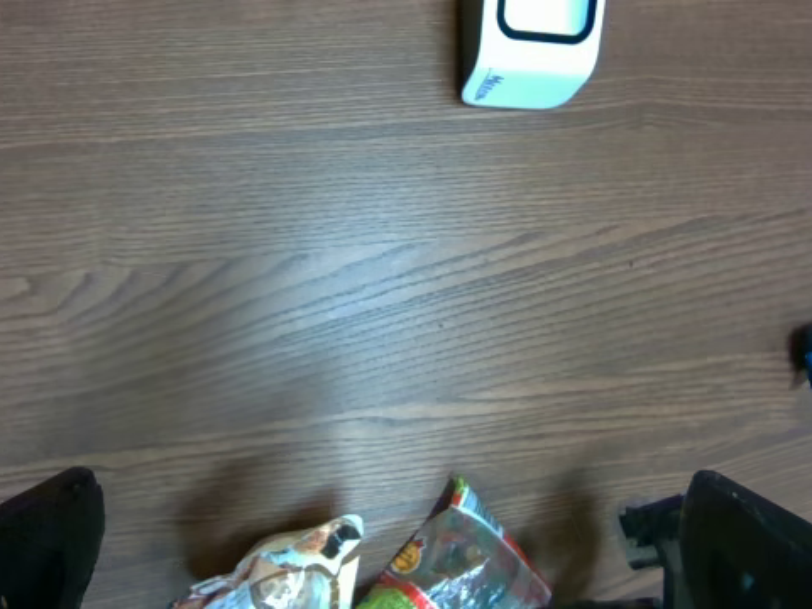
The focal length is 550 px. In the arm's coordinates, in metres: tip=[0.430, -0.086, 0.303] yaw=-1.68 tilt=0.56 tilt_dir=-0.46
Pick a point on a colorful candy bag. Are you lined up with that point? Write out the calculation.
Colorful candy bag: pixel (459, 567)
Where the gripper would land: (293, 379)
Offset right in the image ≈ 0.123 m
Offset up in the image ≈ -0.140 m
Image right, in the arm's axes = (cos(yaw), sin(yaw)) = (cos(-1.68), sin(-1.68)) = (-0.109, -0.994)
Image up, in the arm's axes = (-sin(yaw), cos(yaw)) = (0.994, -0.109)
Move = offset right * image right + offset up * image up = 0.123 * (-0.109, -0.994) + (-0.140) * (0.994, -0.109) = (-0.153, -0.107) m
Target = tip + move = (0.430, -0.086) + (-0.153, -0.107) = (0.277, -0.193) m
Distance to move = sqrt((-0.153)^2 + (-0.107)^2) = 0.187 m
Lined up (within 0.02 m)? 0.187 >= 0.02, so no
